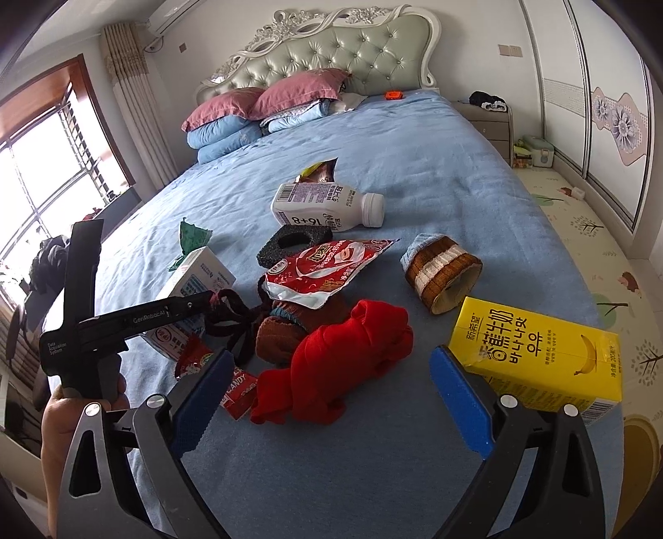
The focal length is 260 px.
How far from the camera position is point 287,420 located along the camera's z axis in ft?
0.486

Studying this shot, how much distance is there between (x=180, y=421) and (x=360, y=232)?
26.1 cm

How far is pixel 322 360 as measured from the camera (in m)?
0.129

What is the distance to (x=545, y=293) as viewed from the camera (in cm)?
15.7

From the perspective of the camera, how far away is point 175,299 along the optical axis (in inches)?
6.42

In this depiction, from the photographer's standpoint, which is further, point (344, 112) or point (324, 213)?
point (344, 112)

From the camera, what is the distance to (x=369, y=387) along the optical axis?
15.3 centimetres

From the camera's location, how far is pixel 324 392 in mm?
131

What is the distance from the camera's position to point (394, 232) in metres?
0.270

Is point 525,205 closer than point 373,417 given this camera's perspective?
No

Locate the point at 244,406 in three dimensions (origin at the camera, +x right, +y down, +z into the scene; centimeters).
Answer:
(-5.8, 8.7, 15.1)

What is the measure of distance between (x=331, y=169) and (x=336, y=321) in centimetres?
24.6

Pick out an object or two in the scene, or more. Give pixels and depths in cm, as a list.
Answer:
- yellow banana milk carton [542, 357]: 9.3 cm
- small red candy wrapper [236, 394]: 14.9 cm
- black foam block [294, 242]: 29.5 cm
- dark strap [236, 323]: 20.4 cm
- red cloth [344, 373]: 12.9 cm
- white bottle [323, 205]: 27.5 cm

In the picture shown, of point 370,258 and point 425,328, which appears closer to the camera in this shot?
point 425,328

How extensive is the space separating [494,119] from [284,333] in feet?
5.641

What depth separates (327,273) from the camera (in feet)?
0.616

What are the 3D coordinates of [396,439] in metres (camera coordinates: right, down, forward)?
(0.039, 0.092, 0.122)

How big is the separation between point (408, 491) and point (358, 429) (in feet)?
0.167
